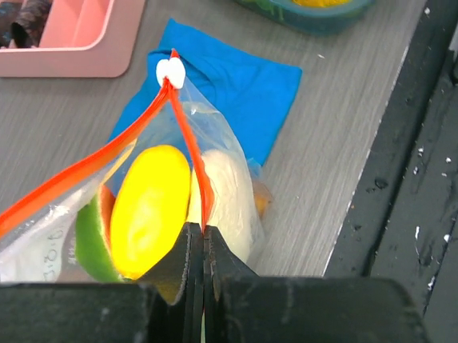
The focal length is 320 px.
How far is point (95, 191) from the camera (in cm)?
21.3
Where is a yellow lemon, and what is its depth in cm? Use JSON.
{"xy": [153, 199], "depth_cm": 23.2}
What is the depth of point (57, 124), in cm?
50.4
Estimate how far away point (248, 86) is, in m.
0.407
